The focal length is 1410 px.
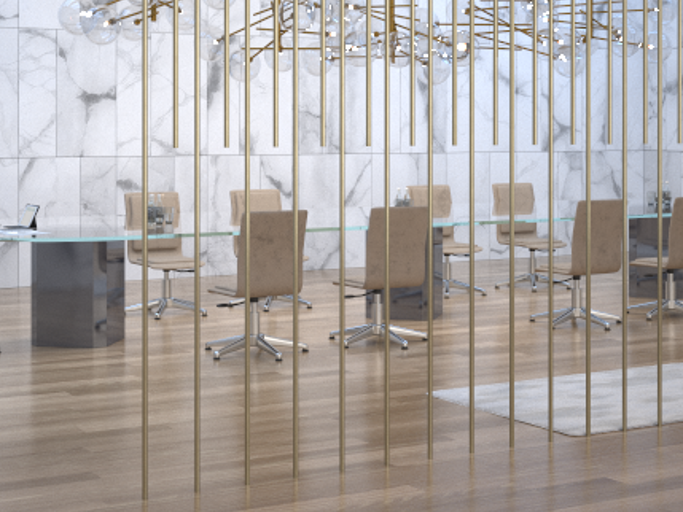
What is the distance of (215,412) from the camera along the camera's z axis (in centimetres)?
776

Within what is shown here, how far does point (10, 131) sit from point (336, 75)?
369cm

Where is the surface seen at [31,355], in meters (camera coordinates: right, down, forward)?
(-2.11, 0.67, 9.63)

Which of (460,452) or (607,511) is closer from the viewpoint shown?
(607,511)

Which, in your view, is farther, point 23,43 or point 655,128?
point 655,128

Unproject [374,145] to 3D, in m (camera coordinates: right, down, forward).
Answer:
(0.37, -1.22, 15.55)

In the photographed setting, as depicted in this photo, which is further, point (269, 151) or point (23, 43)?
point (269, 151)

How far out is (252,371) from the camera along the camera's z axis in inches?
356

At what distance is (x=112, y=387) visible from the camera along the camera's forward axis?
8.49 m

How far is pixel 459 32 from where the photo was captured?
11.1 m

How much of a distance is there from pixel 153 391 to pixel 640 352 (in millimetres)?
3506

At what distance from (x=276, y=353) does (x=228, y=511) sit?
3.65 meters

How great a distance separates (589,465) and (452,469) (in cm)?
64

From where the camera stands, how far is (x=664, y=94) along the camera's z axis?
678 inches

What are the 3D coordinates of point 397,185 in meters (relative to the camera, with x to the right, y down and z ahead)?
(0.62, -0.79, 15.73)

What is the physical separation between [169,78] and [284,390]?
6513mm

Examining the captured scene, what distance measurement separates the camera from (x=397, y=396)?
8.24m

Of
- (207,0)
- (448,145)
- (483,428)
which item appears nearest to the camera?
(483,428)

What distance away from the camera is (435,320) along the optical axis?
11402 millimetres

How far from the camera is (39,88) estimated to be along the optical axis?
1352 centimetres

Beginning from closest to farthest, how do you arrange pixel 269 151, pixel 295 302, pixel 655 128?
pixel 295 302 → pixel 269 151 → pixel 655 128

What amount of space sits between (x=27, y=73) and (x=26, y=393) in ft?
19.3

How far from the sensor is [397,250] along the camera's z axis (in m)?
9.98
